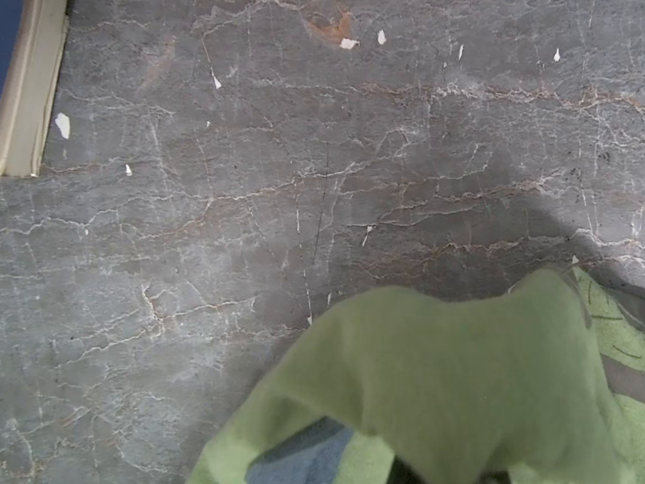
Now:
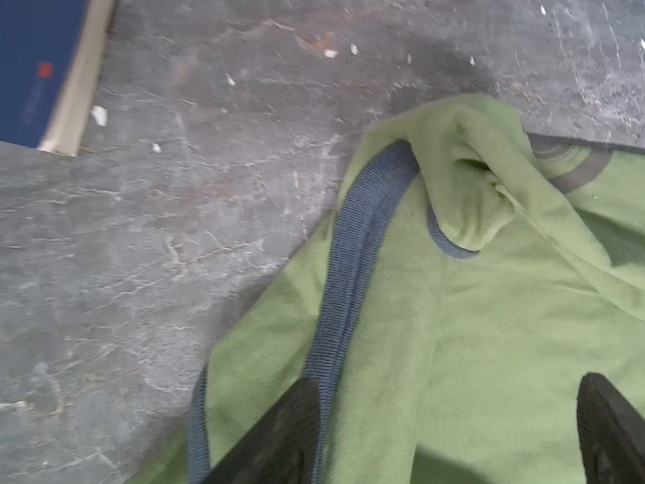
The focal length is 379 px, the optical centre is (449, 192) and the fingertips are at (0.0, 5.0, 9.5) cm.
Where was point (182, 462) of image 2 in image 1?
out of view
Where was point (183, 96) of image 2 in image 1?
[158, 102]
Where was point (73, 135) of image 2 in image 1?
[32, 151]
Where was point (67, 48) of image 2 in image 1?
[8, 41]
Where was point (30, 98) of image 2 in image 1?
out of view
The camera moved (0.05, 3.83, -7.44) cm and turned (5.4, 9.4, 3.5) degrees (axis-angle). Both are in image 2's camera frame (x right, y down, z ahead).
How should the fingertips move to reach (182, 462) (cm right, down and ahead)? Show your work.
Same point in image 1: out of view, so can't triangulate
Depth by eye ≈ 20.0 cm
Right of the camera ≈ -14.1 cm
Down from the camera ≈ 13.4 cm
Offset = (right, down, depth) - fingertips = (-14.1, 13.4, 20.0) - (0.0, 5.0, 9.5) = (-14.1, 8.4, 10.5) cm
Between the fingers? no
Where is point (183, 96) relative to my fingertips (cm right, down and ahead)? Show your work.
Same point in image 1: (158, 102)
Lens distortion: small
Corrected for the turn = (158, 102) rotated by (-5.4, -9.4, -3.5) degrees = (46, 150)
Shift in x = 46 - 183 = -137 px
Pixels from centre = 46 - 449 = -403 px
Depth = (focal length × move right - pixels from centre × move ahead) / shift = (379 × 0.05 - (-403) × (-7.44)) / (-137) = (18.95 - 2998.32) / (-137) = -2979.37 / (-137) = 21.7 cm
Right of the camera ≈ -15.2 cm
Down from the camera ≈ -5.2 cm
Offset = (right, down, depth) - fingertips = (-15.2, -5.2, 21.7) - (0.0, 5.0, 9.5) = (-15.2, -10.2, 12.2) cm
Between the fingers? no
